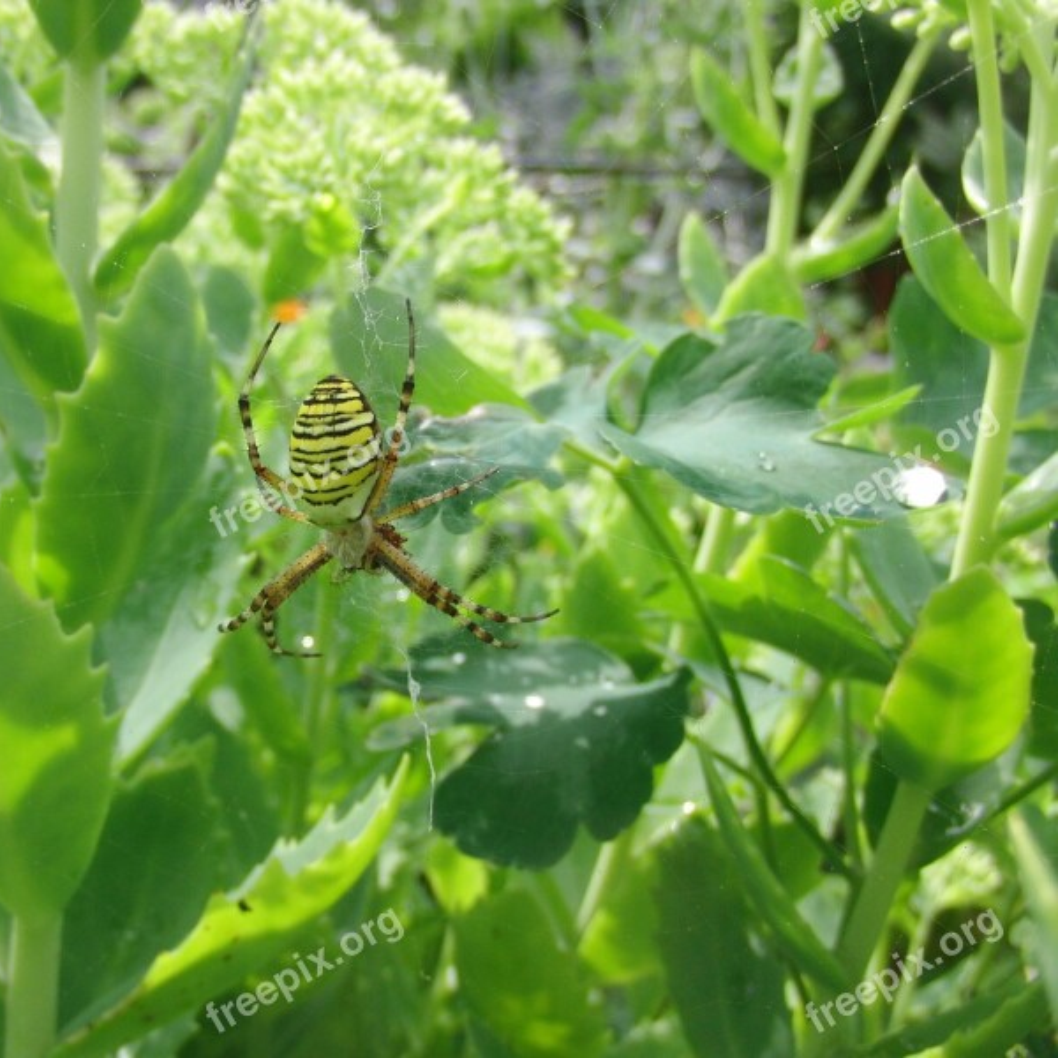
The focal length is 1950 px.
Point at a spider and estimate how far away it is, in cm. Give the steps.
Pixel: (351, 498)
Edges: (277, 325), (492, 646)
Apparent span = √((492 - 277)² + (646 - 325)²) = 386 px
Actual span ≈ 3.6 cm
Distance = focal length × actual span / apparent span = 1950 × 3.6 / 386 = 18.2 cm
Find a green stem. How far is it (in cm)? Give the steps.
Pixel: (727, 674)
Edges: (625, 473), (843, 875)
Apparent span = √((843 - 625)² + (875 - 473)²) = 457 px
Actual span ≈ 3.5 cm
Distance = focal length × actual span / apparent span = 1950 × 3.5 / 457 = 14.9 cm
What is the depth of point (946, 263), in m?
0.139
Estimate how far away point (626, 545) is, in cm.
18.4
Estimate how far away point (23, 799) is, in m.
0.140
